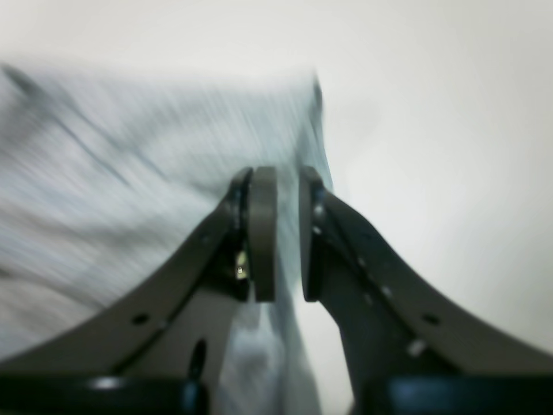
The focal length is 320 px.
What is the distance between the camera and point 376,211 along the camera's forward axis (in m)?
0.214

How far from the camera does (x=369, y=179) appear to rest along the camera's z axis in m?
0.216

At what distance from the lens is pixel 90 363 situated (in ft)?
0.158

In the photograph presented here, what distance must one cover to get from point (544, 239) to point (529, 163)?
0.061 metres

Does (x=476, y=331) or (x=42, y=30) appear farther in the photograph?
(x=42, y=30)

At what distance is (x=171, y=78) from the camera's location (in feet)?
0.679

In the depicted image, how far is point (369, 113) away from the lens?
221mm

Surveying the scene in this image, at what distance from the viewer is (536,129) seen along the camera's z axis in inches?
9.26

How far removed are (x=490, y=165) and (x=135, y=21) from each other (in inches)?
10.53

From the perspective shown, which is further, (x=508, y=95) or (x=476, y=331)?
(x=508, y=95)

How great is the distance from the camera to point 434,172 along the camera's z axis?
222 mm

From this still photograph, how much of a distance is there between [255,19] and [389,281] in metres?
0.212

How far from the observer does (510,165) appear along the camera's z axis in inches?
9.03

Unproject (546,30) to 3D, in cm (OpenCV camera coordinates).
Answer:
(22.9, -15.1, 24.6)

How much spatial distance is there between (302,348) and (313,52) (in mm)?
198

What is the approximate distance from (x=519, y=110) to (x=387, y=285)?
0.852 ft

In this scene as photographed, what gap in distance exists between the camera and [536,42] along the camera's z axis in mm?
243

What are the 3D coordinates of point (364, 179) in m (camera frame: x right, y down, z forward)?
(0.062, -0.019, 0.216)

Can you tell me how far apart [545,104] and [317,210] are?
26.9cm

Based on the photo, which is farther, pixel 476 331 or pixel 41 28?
pixel 41 28

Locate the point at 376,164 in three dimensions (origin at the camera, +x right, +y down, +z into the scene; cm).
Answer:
(7.1, -3.0, 21.8)

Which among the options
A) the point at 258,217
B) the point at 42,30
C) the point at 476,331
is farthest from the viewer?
the point at 42,30

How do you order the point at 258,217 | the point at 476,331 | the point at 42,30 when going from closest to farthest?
the point at 476,331, the point at 258,217, the point at 42,30
